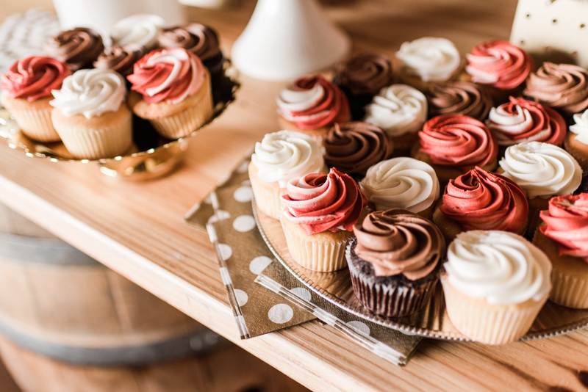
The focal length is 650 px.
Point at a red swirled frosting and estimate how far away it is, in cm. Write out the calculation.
Location: (485, 202)
Edge pixels: (443, 194), (528, 211)
Span in the image = √((528 − 443)² + (211 − 194)²) = 87 px
Physical span ≈ 6.2 cm
Distance from the camera = focal length × physical span / span in the image = 650 × 6.2 / 87 = 46.3 cm
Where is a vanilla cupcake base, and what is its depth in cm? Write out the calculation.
Location: (489, 316)
Edge pixels: (446, 307), (532, 324)
Span in the image = √((532 − 446)² + (324 − 307)²) = 88 px
Physical span ≈ 5.7 cm
Distance from the camera = focal length × physical span / span in the image = 650 × 5.7 / 88 = 42.1 cm
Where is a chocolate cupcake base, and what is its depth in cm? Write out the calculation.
Location: (388, 288)
Edge pixels: (349, 271), (428, 301)
Span in the image = √((428 − 349)² + (301 − 271)²) = 85 px
Physical span ≈ 5.7 cm
Distance from the camera = focal length × physical span / span in the image = 650 × 5.7 / 85 = 43.6 cm
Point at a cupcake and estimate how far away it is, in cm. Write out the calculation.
Location: (494, 285)
Edge pixels: (492, 232), (495, 343)
Span in the image = √((495 − 492)² + (343 − 232)²) = 111 px
Physical span ≈ 7.2 cm
Distance from the camera = focal length × physical span / span in the image = 650 × 7.2 / 111 = 42.2 cm
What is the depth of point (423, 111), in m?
0.576
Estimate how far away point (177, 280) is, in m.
0.526
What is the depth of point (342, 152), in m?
0.532
